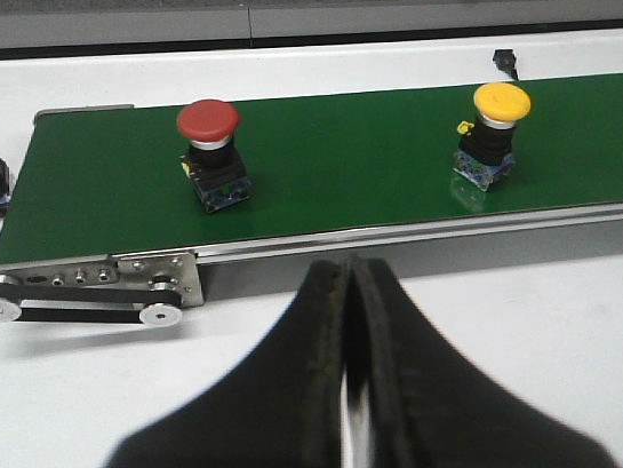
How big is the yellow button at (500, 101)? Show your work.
Real span ≈ 3.7 cm
Edge pixels: (474, 101), (530, 101)
Apparent span = 530 - 474 = 56 px
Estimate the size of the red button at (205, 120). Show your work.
Real span ≈ 3.9 cm
Edge pixels: (177, 120), (239, 120)
Apparent span = 239 - 177 = 62 px
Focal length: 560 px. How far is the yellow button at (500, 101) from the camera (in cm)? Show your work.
Distance = focal length · real span / apparent span = 560 · 3.7 / 56 = 37.0 cm
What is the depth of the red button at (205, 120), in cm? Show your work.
Distance = focal length · real span / apparent span = 560 · 3.9 / 62 = 35.2 cm
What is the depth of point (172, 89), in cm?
59.6
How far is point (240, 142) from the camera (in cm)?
44.7
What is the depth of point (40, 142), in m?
0.440
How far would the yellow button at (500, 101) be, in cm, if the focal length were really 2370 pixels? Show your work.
Distance = focal length · real span / apparent span = 2370 · 3.7 / 56 = 156.6 cm
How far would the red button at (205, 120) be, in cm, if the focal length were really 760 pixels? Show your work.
Distance = focal length · real span / apparent span = 760 · 3.9 / 62 = 47.8 cm
